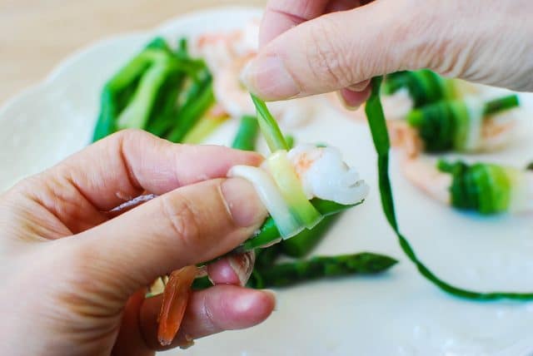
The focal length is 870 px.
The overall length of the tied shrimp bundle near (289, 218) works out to 88 mm.
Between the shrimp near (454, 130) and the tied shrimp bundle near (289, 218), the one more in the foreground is the tied shrimp bundle.
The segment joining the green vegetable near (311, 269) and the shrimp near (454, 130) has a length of 114 mm.
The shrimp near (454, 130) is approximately 25 mm in width.
